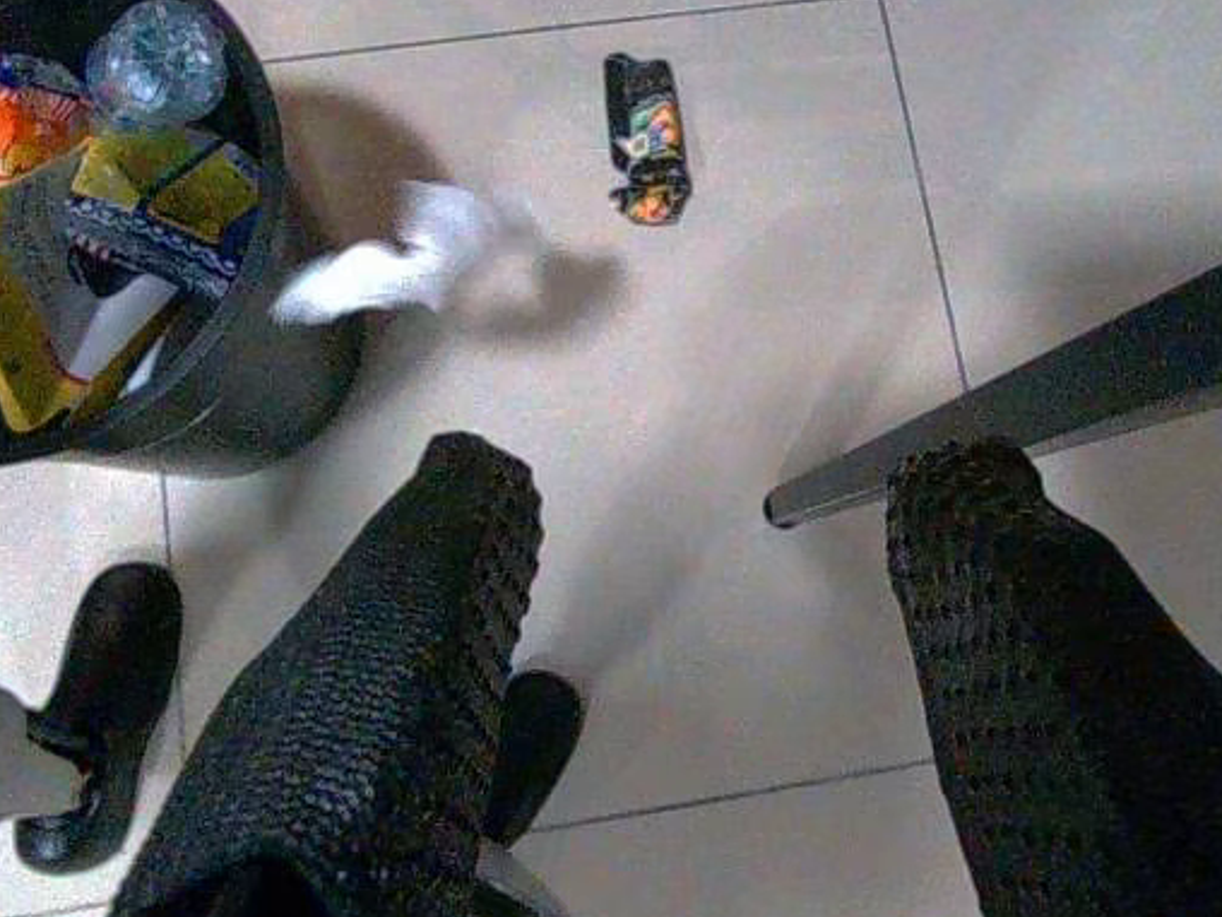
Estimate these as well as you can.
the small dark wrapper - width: 0.051 m
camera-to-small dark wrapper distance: 0.673 m
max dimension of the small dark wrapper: 0.119 m
